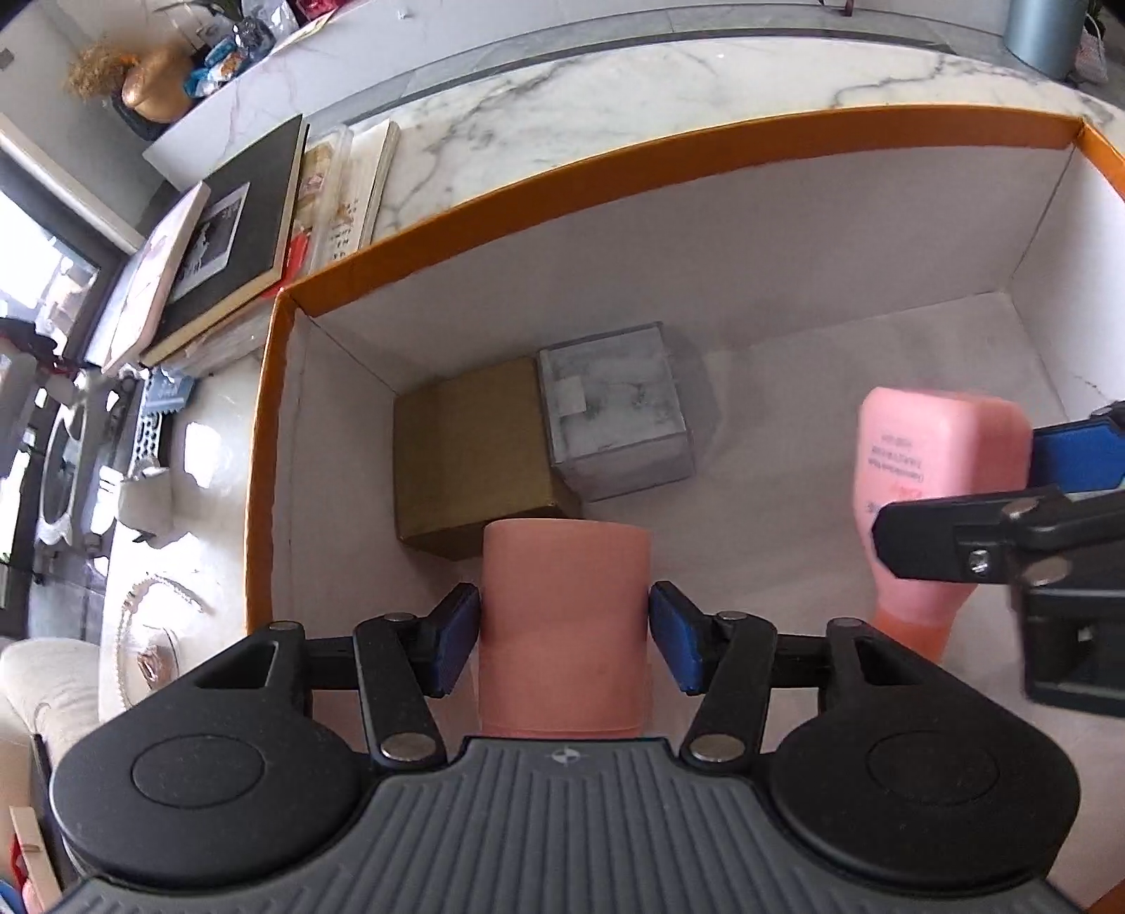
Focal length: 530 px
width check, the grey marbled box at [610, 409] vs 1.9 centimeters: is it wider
Yes.

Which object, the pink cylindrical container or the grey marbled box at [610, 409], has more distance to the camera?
The grey marbled box.

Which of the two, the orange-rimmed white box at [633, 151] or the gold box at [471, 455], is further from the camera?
The gold box.

